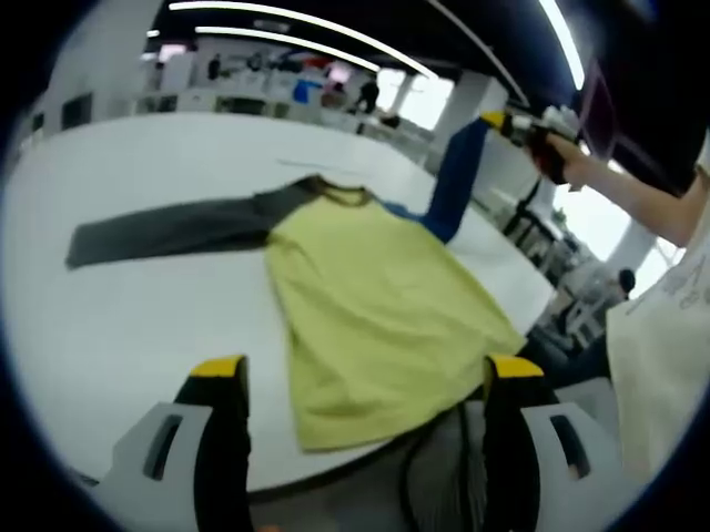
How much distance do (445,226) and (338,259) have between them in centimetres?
26.5

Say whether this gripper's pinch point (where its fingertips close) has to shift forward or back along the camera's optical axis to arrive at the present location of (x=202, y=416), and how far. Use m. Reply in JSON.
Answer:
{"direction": "back", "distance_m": 0.071}

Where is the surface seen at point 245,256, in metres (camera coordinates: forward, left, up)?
(0.254, 0.140, 0.003)

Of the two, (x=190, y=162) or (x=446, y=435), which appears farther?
(x=190, y=162)

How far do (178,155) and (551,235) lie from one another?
1.16m

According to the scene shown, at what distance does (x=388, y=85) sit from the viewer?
5.24m

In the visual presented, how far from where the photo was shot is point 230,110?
2.28 m

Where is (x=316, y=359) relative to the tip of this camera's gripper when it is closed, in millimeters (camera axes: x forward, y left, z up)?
(63, 38, -36)

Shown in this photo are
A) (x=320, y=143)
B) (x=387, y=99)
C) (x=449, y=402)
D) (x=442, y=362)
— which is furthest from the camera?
(x=387, y=99)

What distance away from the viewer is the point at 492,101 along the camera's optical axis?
128.78 inches

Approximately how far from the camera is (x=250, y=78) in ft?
5.08

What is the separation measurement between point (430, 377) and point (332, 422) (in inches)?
4.51

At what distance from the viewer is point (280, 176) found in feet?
1.47

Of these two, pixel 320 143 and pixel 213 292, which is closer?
pixel 213 292

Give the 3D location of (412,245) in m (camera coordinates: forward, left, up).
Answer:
(0.413, -0.085, 0.024)

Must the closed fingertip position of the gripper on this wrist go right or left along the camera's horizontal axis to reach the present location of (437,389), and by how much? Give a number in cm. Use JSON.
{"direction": "right", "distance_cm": 7.8}

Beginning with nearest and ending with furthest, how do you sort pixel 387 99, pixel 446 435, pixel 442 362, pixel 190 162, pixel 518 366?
pixel 518 366 < pixel 446 435 < pixel 442 362 < pixel 190 162 < pixel 387 99

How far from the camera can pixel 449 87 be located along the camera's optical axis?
13.541 feet

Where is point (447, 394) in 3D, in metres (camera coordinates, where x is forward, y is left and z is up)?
(0.205, -0.086, -0.140)

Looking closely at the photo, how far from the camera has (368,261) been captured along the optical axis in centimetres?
33.2

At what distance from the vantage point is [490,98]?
10.503 ft

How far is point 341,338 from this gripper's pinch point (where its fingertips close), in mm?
98

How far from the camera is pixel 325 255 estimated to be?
11.89 inches

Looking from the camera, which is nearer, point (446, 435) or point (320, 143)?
point (446, 435)

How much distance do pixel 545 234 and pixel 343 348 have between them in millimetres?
871

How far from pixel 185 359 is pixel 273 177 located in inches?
15.26

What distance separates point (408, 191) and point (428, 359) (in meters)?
0.56
